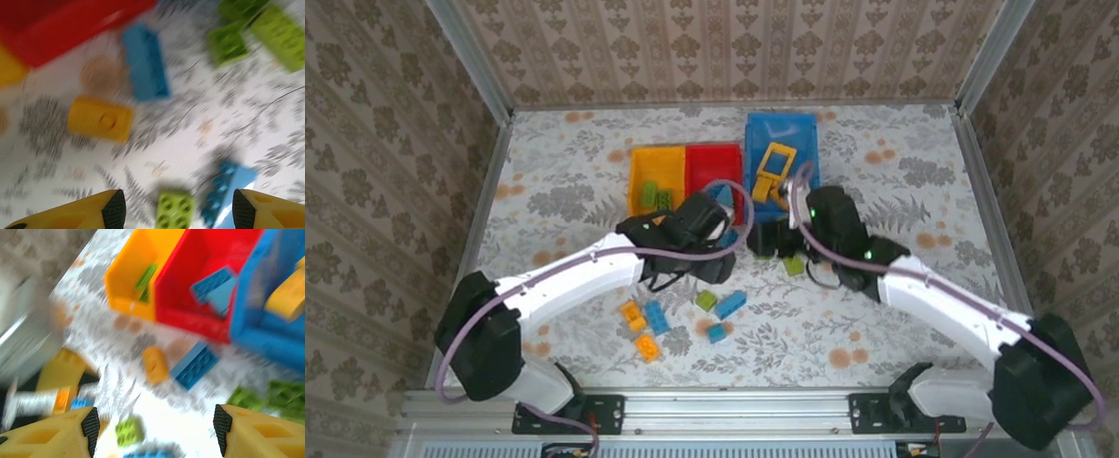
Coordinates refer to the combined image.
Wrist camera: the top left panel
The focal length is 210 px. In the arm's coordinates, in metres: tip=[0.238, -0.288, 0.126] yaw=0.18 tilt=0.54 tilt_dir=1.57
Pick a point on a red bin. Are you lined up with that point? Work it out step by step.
Red bin: pixel (70, 19)
Spot straight below the gripper: (165, 167)
Offset right in the picture ≈ -0.074 m
Offset up in the picture ≈ 0.119 m
Picture right, in the arm's axes = (cos(yaw), sin(yaw)) = (cos(0.18), sin(0.18)) = (0.984, 0.179)
Picture up, in the arm's axes = (-sin(yaw), cos(yaw)) = (-0.179, 0.984)
Move = offset right × picture right + offset up × picture up = -0.074 × (0.984, 0.179) + 0.119 × (-0.179, 0.984) = (-0.094, 0.104) m
Target = tip + move = (0.238, -0.288) + (-0.094, 0.104) = (0.144, -0.184) m
Length of the move = √((-0.094)² + 0.104²) = 0.140 m
Lined up (within 0.02 m)? 0.140 ≥ 0.02, so no
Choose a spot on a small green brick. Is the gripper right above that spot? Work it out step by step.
Small green brick: pixel (175, 210)
Spot straight below the gripper: (165, 167)
Offset right in the picture ≈ 0.007 m
Offset up in the picture ≈ -0.034 m
Picture right, in the arm's axes = (cos(yaw), sin(yaw)) = (cos(0.18), sin(0.18)) = (0.984, 0.179)
Picture up, in the arm's axes = (-sin(yaw), cos(yaw)) = (-0.179, 0.984)
Move = offset right × picture right + offset up × picture up = 0.007 × (0.984, 0.179) + (-0.034) × (-0.179, 0.984) = (0.013, -0.032) m
Target = tip + move = (0.238, -0.288) + (0.013, -0.032) = (0.251, -0.320) m
Length of the move = √(0.013² + (-0.032)²) = 0.035 m
Lined up (within 0.02 m)? 0.035 ≥ 0.02, so no
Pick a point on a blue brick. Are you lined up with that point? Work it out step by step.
Blue brick: pixel (227, 195)
Spot straight below the gripper: (165, 167)
Offset right in the picture ≈ 0.049 m
Offset up in the picture ≈ -0.020 m
Picture right, in the arm's axes = (cos(yaw), sin(yaw)) = (cos(0.18), sin(0.18)) = (0.984, 0.179)
Picture up, in the arm's axes = (-sin(yaw), cos(yaw)) = (-0.179, 0.984)
Move = offset right × picture right + offset up × picture up = 0.049 × (0.984, 0.179) + (-0.020) × (-0.179, 0.984) = (0.052, -0.011) m
Target = tip + move = (0.238, -0.288) + (0.052, -0.011) = (0.290, -0.299) m
Length of the move = √(0.052² + (-0.011)²) = 0.053 m
Lined up (within 0.02 m)? 0.053 ≥ 0.02, so no
